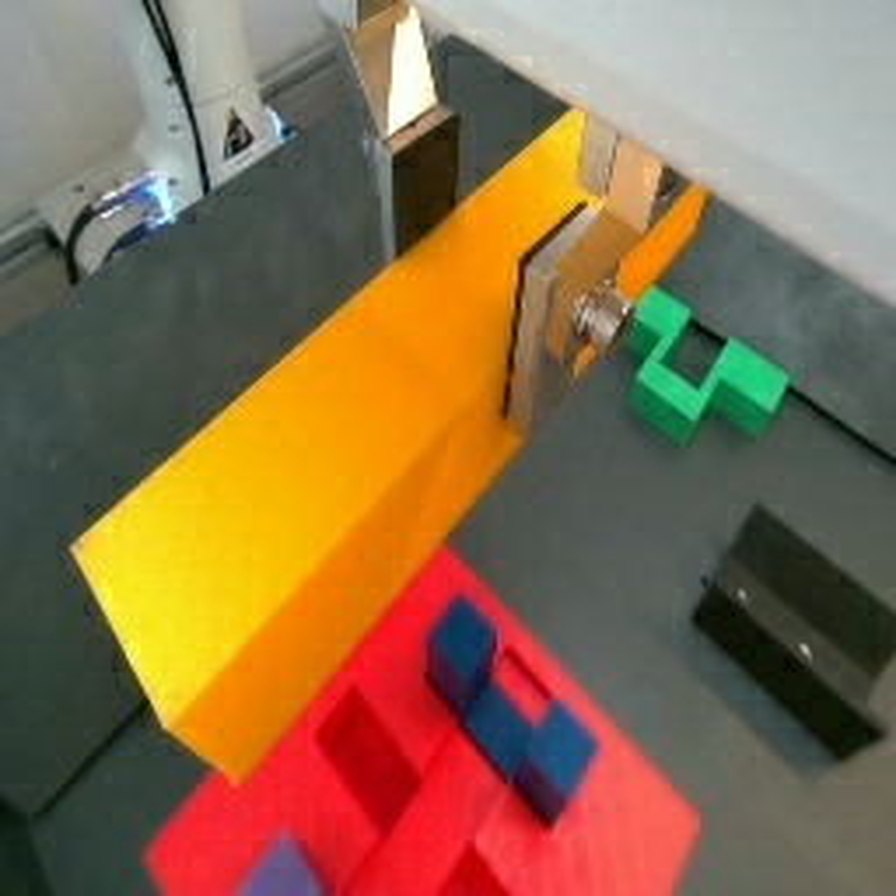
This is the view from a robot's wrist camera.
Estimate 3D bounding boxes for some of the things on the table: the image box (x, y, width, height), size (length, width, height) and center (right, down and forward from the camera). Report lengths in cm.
- green zigzag block: [626, 287, 162, 157]; [14.4, 10.2, 3.1]; [23.3, -4.5, 53.0] cm

